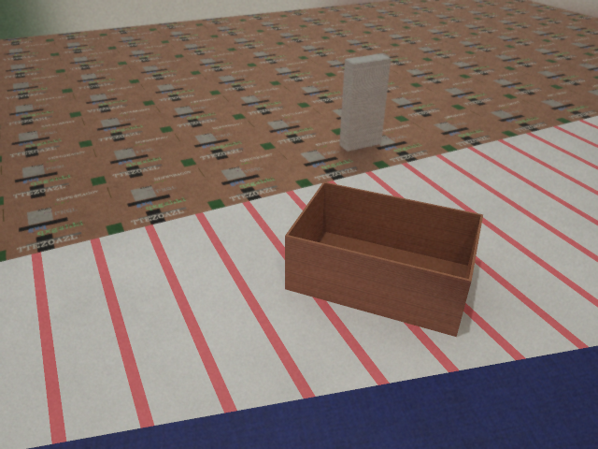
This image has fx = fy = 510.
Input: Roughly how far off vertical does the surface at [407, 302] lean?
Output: Around 0 deg.
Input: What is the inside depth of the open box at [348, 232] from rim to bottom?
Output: Around 4.8 centimeters.
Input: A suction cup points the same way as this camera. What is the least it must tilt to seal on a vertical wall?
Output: Around 35 deg.
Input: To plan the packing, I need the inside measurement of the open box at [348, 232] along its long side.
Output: Around 12.2 centimeters.
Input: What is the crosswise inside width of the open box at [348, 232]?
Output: Around 7.7 centimeters.
